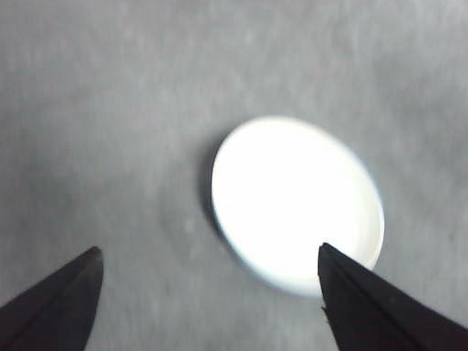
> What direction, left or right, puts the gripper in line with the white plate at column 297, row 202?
I'm going with right.
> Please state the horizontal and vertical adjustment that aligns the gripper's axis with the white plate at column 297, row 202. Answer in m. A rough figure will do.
It's 0.10 metres to the right and 0.15 metres down in the gripper's frame.
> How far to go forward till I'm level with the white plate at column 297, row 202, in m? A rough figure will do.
Approximately 0.33 metres.
